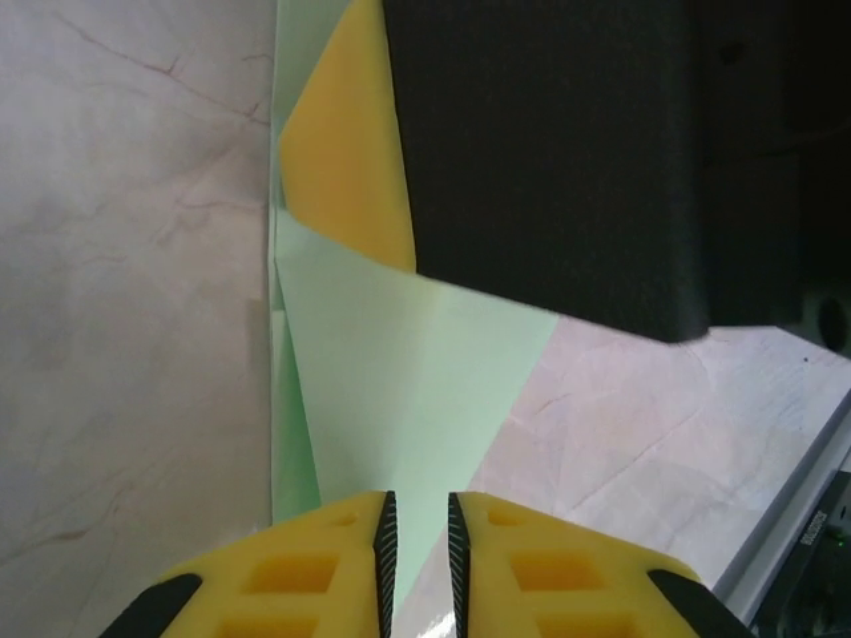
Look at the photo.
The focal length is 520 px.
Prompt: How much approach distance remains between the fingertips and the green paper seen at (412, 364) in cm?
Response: about 3.9 centimetres

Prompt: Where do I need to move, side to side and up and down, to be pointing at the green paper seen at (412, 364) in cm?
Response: 0.2 centimetres left and 0.9 centimetres up

